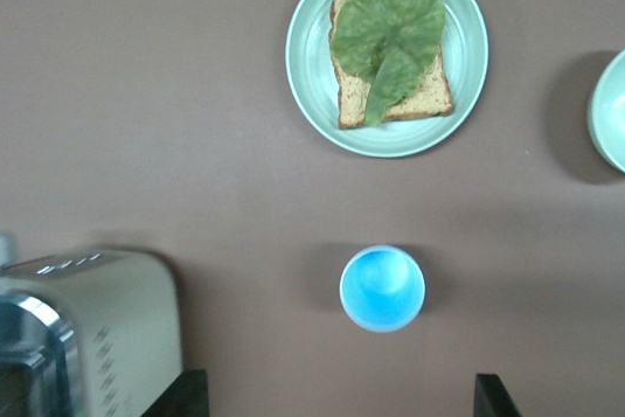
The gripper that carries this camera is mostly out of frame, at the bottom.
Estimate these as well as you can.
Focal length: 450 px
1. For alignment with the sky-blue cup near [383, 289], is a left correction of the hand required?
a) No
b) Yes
a) No
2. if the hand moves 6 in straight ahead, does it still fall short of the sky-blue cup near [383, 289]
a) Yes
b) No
a) Yes
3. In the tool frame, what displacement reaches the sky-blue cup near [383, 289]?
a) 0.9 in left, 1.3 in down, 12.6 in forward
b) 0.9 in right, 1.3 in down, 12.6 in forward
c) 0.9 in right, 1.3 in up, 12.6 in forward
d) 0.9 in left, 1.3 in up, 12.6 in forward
b) 0.9 in right, 1.3 in down, 12.6 in forward
